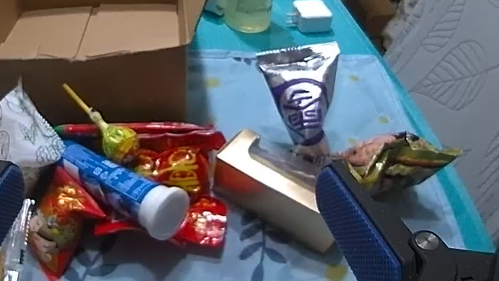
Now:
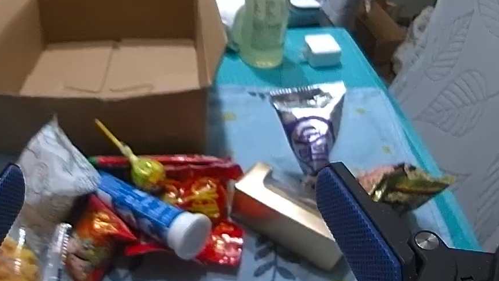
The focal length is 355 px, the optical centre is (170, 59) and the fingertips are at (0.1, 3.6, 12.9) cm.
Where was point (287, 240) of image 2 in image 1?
[276, 218]
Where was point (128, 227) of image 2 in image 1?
[96, 202]
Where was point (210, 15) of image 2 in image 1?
out of view
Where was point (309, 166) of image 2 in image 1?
[300, 135]
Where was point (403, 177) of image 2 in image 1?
[405, 147]
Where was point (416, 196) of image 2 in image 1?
[420, 168]
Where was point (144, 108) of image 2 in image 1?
[116, 69]
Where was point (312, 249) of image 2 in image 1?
[304, 228]
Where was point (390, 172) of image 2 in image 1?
[391, 141]
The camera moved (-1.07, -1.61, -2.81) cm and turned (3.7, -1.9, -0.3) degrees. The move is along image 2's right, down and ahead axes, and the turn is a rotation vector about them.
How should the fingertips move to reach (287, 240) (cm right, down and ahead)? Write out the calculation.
Same point in image 1: (276, 218)
Lens distortion: too large to triangulate
Depth ≈ 23.4 cm
Right of the camera ≈ 8.9 cm
Down from the camera ≈ 13.8 cm
From the fingertips = (right, down, depth) - fingertips = (8.9, 13.8, 23.4) - (0.1, 3.6, 12.9) = (8.8, 10.2, 10.5) cm
Between the fingers? no
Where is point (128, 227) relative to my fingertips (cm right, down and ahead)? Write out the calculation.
Same point in image 1: (96, 202)
Lens distortion: large, but it mostly cancels out here
With the camera's turn undone = (96, 202) rotated by (-3.7, 1.9, 0.3) degrees = (105, 228)
Parallax in x = 105 - 128 = -23 px
Pixels from centre = 105 - 170 = -65 px
Depth = (focal length · move right - pixels from centre · move ahead) / parallax = (355 · (-1.07) - (-65) · (-2.81)) / (-23) = (-379.85 - 182.65) / (-23) = -562.5 / (-23) = 24.5 cm
Right of the camera ≈ -3.2 cm
Down from the camera ≈ 12.7 cm
From the fingertips = (right, down, depth) - fingertips = (-3.2, 12.7, 24.5) - (0.1, 3.6, 12.9) = (-3.3, 9.1, 11.6) cm
Between the fingers? no
